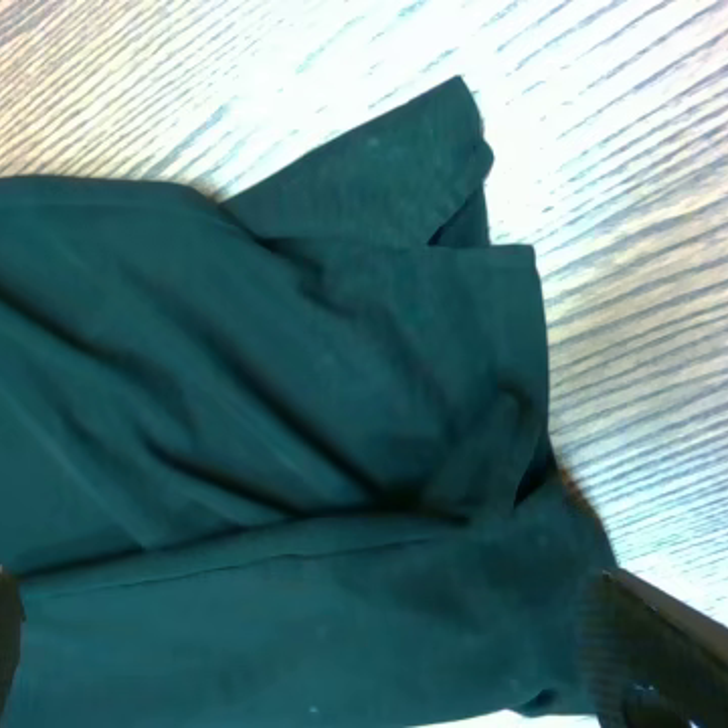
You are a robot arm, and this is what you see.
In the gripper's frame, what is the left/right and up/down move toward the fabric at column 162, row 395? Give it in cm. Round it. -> 6 to the left; 7 down
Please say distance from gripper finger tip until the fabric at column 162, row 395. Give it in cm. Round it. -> 22
